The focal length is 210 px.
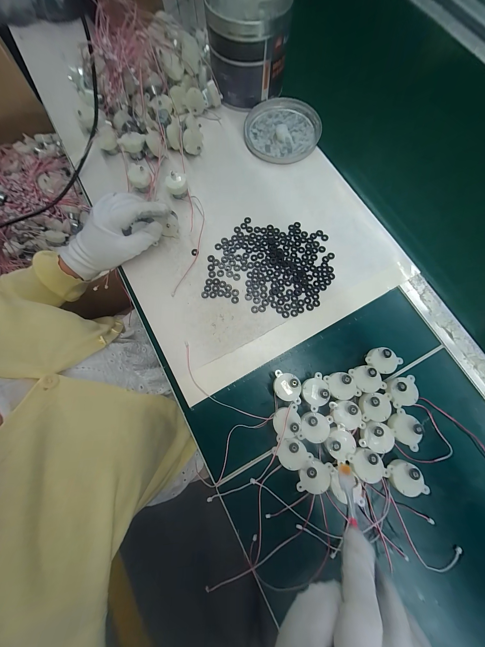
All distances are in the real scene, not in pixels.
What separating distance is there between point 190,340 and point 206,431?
0.118 meters

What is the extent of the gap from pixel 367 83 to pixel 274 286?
841mm

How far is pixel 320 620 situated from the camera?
14.1cm

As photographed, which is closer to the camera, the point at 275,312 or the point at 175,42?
the point at 275,312

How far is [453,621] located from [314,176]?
1.888 ft

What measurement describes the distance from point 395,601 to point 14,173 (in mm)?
837

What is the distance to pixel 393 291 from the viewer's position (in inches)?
12.17

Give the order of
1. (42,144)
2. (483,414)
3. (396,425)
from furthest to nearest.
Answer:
(42,144)
(483,414)
(396,425)

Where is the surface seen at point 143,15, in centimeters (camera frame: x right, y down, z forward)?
(-15.4, -48.1, 33.5)

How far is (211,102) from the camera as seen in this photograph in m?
0.371

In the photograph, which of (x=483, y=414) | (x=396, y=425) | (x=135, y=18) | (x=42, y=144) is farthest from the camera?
(x=42, y=144)

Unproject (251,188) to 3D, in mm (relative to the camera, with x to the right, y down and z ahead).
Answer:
(15, -228, 360)

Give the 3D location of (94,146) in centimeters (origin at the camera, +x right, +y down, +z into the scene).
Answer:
(-23.8, -28.5, 34.5)

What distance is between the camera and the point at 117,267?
1.035 feet

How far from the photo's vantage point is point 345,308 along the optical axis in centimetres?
30.3

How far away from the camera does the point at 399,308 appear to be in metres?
0.305

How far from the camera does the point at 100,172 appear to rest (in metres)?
0.365

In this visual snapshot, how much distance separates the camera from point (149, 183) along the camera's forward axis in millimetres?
341

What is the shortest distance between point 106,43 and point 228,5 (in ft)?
0.734

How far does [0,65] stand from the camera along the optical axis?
43.3cm

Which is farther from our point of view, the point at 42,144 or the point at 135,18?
the point at 42,144

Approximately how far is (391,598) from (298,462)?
107 mm
